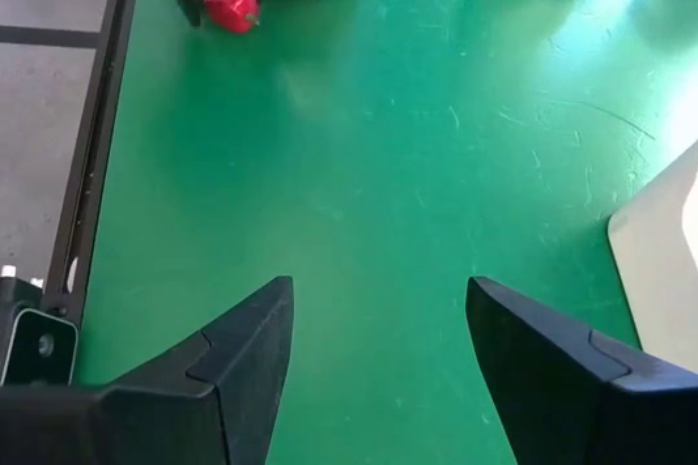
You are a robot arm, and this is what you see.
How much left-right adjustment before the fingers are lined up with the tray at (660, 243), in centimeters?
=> 16.0 cm to the right.
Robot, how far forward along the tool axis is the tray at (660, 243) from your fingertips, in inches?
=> That'd be 4.7 in.
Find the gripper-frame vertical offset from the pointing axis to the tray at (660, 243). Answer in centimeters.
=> It's 3.2 cm down.
